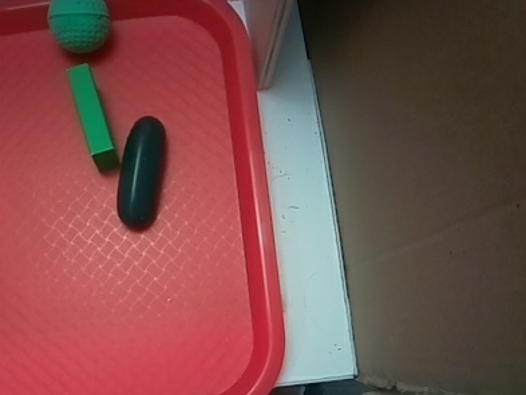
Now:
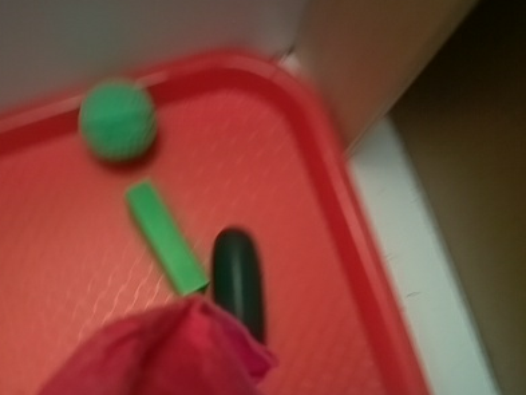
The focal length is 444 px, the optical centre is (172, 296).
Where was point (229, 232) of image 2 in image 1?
[144, 118]
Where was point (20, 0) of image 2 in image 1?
out of view
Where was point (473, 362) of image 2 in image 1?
[328, 273]
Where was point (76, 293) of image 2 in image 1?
[18, 149]
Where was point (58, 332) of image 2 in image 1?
out of view
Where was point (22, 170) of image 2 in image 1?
[1, 49]
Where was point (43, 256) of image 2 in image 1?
[0, 116]
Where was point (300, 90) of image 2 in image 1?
[233, 22]
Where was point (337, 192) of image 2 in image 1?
[242, 107]
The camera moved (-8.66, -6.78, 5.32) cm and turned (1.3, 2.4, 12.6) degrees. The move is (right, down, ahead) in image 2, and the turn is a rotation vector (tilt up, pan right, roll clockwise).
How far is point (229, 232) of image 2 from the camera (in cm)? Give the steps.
Match in image 1: (144, 118)
Lens distortion: small
With the camera's turn undone = (144, 118) rotated by (-1.3, -2.4, -12.6) degrees = (89, 141)
Disparity in x = 89 - 229 = -140 px
Pixels from centre = 89 - 172 = -83 px
Depth = (focal length · move right - pixels from centre · move ahead) / disparity = (444 · (-8.66) - (-83) · 5.32) / (-140) = (-3845.04 - (-441.56)) / (-140) = -3403.48 / (-140) = 24.3 cm
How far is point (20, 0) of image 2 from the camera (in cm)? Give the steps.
Match in image 1: out of view, so can't triangulate
Estimated depth ≈ 19.7 cm
